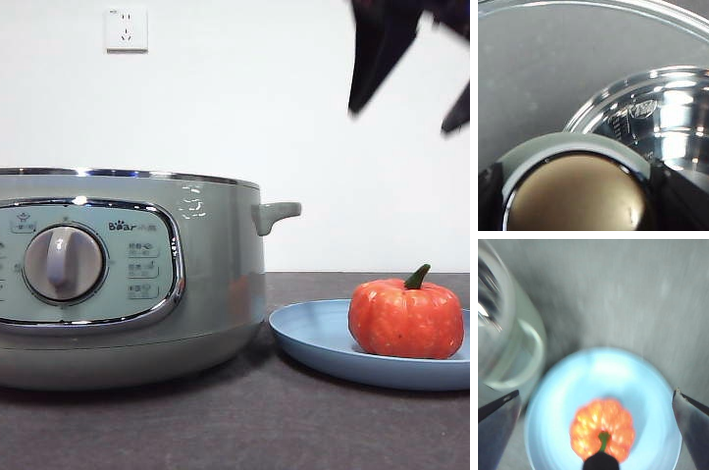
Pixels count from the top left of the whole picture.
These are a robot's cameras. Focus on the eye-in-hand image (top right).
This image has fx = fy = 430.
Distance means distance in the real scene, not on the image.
Please estimate how far pixel <659, 203> lies from pixel <523, 162>.
=> About 3.7 centimeters apart.
Depth reading at pixel <661, 5>?
=> I'd say 18.8 centimeters.
Tell me how far it is between pixel <556, 218> and pixel <661, 5>.
=> Best guess: 11.6 centimeters.
Quick one: depth of pixel <523, 162>?
=> I'd estimate 11.4 centimeters.
In three-dimensional space, how far apart are pixel <518, 183> and pixel <493, 5>?
=> It's about 9.6 centimeters.
Could you check if pixel <556, 218> is closer to the camera than 4.5 centimeters? Reply YES or NO.
=> NO
